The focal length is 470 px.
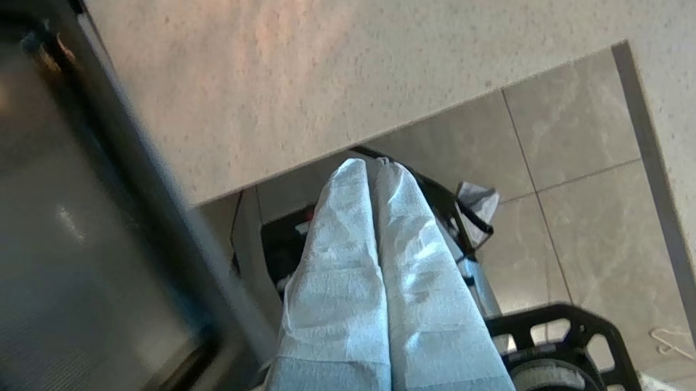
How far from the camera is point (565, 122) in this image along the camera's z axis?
968mm

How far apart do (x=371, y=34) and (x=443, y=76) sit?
0.062 m

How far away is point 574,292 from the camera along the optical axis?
3.547 feet

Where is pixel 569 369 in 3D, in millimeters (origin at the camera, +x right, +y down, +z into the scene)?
(171, 135, 366)

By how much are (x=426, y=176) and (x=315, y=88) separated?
716 mm

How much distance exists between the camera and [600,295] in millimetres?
1071

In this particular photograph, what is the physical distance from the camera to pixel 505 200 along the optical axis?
3.395 feet

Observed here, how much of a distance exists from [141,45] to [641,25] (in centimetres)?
37.5

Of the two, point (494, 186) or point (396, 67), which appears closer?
point (396, 67)

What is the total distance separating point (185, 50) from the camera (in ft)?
1.228

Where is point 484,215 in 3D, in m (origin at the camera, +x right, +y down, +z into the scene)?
(0.293, 0.043, 1.023)

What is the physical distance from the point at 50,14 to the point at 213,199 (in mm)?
202

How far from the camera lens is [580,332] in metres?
0.398

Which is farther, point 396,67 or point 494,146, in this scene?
point 494,146

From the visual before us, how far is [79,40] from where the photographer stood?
15.09 inches

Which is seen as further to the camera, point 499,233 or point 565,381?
point 499,233

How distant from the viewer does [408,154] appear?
1.040m

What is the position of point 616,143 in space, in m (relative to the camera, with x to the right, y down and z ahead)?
(0.545, -0.106, 0.973)

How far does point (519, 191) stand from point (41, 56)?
2.981 ft

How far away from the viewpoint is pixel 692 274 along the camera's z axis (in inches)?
14.49

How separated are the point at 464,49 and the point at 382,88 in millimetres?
64
